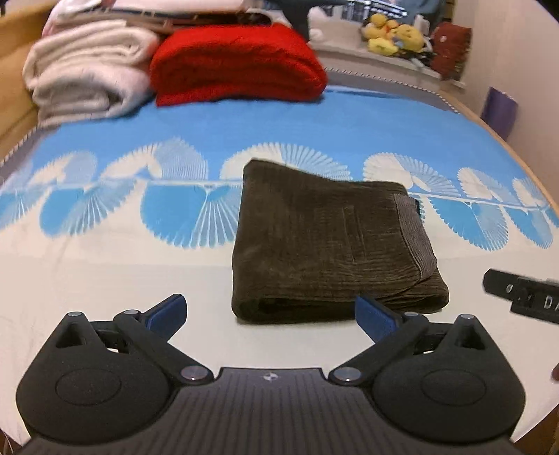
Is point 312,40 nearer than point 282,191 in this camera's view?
No

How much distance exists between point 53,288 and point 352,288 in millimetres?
475

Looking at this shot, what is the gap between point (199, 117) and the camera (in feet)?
2.292

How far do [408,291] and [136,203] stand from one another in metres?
0.490

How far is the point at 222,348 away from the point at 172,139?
1.753 ft

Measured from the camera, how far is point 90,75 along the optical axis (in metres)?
0.583

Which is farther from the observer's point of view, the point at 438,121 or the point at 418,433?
the point at 438,121

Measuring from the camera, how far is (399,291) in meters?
0.299

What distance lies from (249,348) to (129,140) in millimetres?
627

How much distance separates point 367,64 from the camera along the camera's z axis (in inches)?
42.60

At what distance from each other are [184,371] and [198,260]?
34.1cm

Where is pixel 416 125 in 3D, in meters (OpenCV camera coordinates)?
(0.516, -0.393, 0.775)

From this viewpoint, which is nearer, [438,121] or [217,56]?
[217,56]

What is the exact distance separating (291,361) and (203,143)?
52.8 cm

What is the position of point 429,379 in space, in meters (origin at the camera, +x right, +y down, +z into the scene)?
(0.041, 0.038, 0.051)

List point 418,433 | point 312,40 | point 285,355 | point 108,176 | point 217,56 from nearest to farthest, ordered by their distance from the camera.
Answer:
point 418,433, point 285,355, point 108,176, point 217,56, point 312,40

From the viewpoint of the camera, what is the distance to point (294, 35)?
72.2 centimetres

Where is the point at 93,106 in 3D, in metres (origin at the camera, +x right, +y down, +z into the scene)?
(-0.636, -0.453, 0.681)

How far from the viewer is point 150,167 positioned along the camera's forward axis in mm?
534

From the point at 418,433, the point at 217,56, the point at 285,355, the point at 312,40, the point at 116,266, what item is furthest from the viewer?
the point at 312,40

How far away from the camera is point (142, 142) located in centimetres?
60.6

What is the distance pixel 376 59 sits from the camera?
3.454 ft

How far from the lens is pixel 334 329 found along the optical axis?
0.324 m
